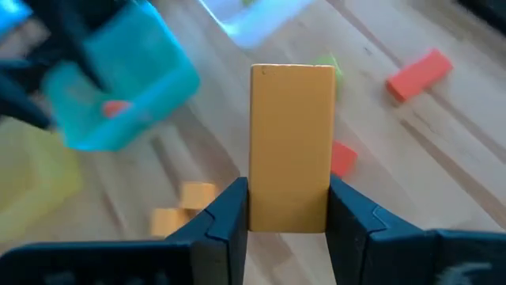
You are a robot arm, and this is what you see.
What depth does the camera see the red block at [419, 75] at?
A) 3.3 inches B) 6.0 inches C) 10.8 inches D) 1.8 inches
C) 10.8 inches
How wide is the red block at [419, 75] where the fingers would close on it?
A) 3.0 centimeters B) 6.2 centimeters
A) 3.0 centimeters
